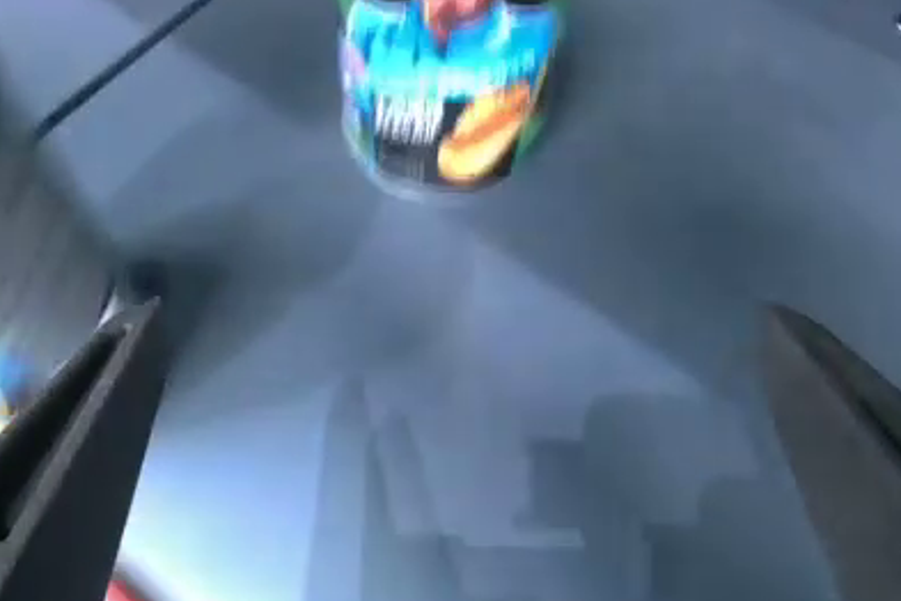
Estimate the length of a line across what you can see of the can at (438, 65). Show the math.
Real span ≈ 5.7 cm
Edges: (340, 65), (551, 65)
Span in the image = 551 - 340 = 211 px
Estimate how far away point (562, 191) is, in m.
0.242
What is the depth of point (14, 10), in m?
0.282
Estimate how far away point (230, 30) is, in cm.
27.3
